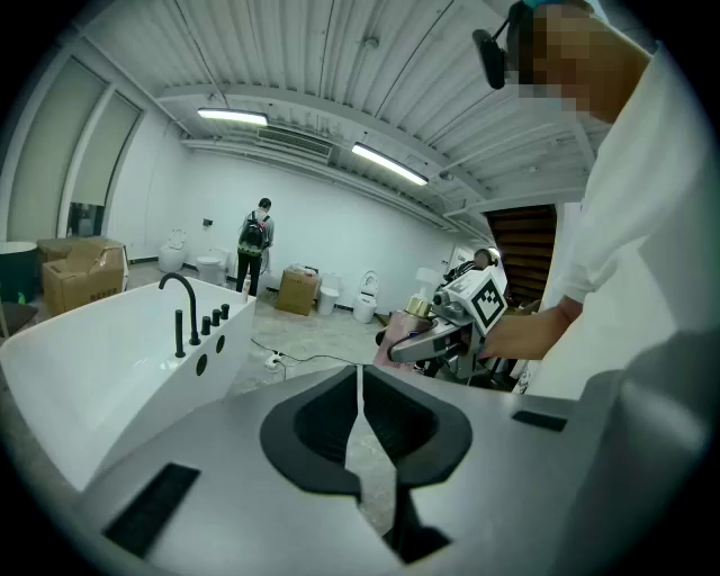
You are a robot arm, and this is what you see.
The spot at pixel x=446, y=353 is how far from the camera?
About 22.4 cm
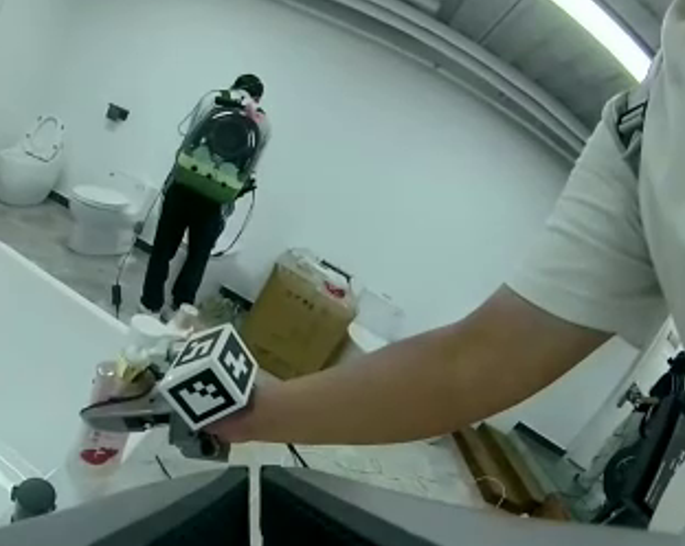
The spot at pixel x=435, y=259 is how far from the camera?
About 267.3 cm
